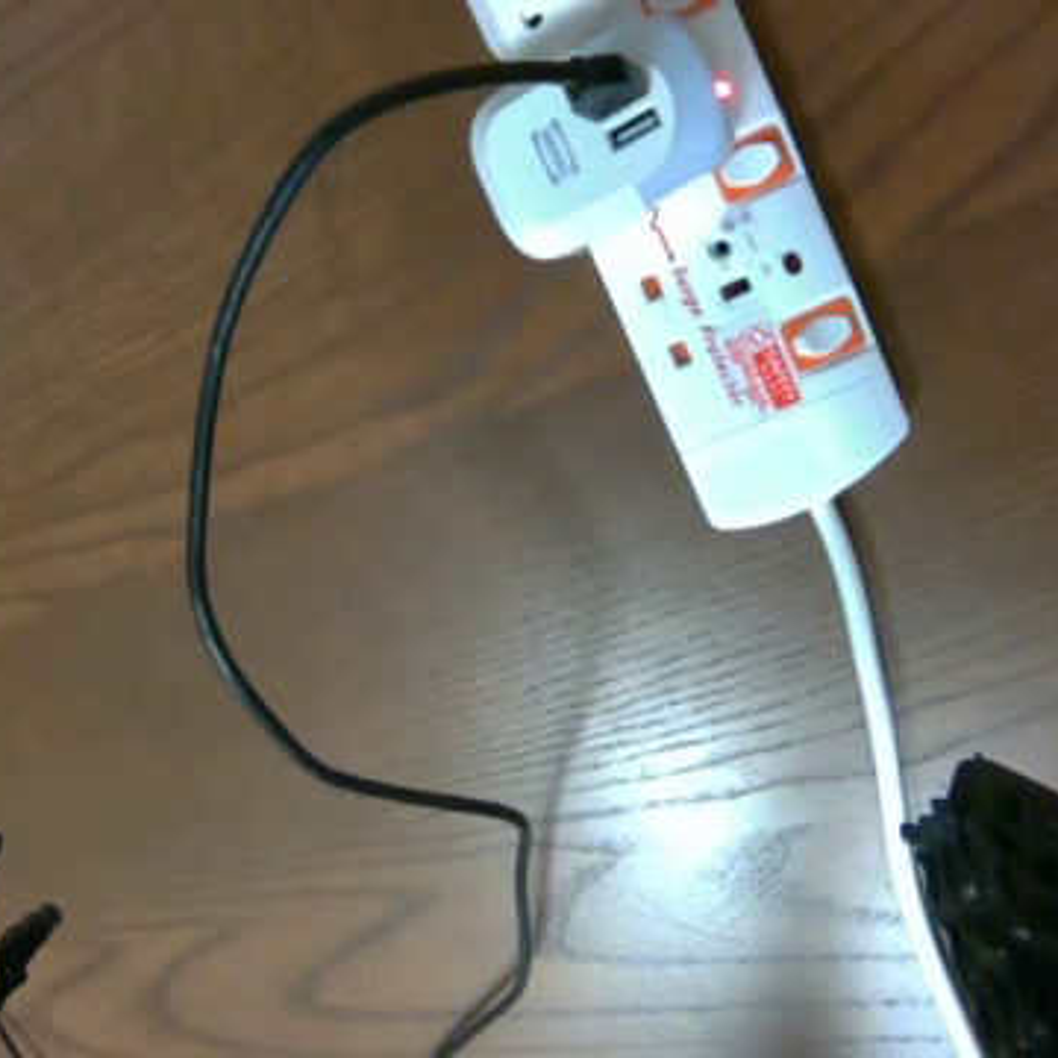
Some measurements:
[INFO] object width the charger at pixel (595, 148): 3.9 centimetres
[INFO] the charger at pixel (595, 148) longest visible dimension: 6.6 centimetres
